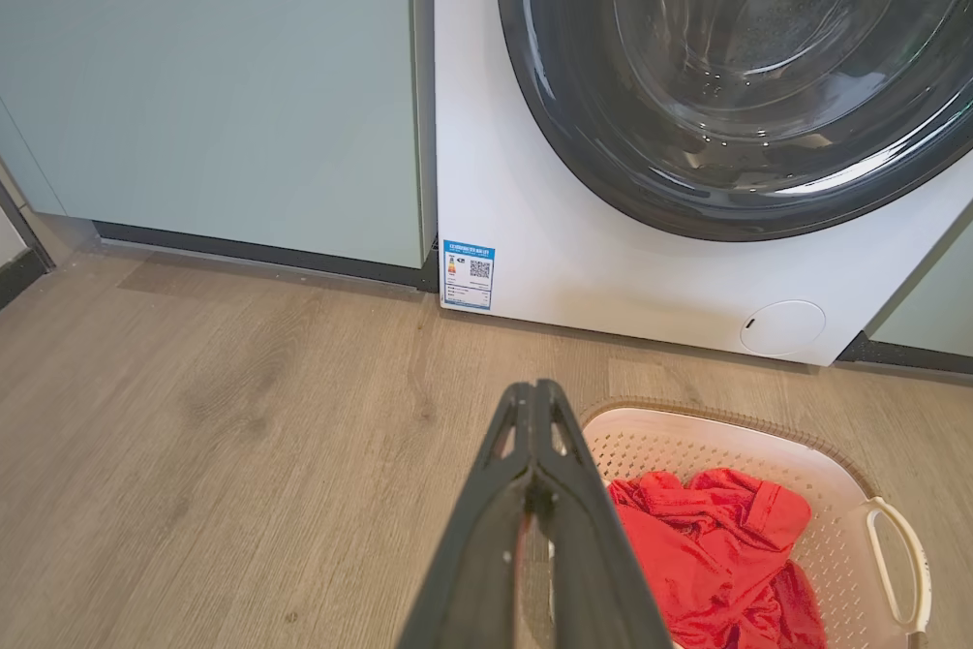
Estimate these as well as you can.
If the image is split into two equal columns numbered 0 and 1 from the right, which holds the garment located at 714,529, column 0 or column 1?
Answer:
Column 0
Say the basket located at 646,434 is blown rightward. Does it drift toward the middle or the edge of the image?
Answer:
The edge
Suppose the arm on whichever side of the frame is closer handles the basket located at 646,434. Is that the left-side arm?
Answer:
No
